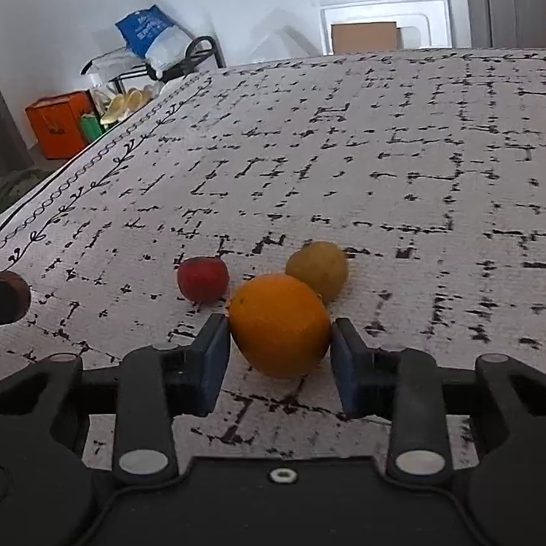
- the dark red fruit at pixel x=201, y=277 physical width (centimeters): 2
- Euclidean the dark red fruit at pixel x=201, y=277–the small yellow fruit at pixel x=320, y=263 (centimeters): 6
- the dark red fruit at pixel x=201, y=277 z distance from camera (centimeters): 21
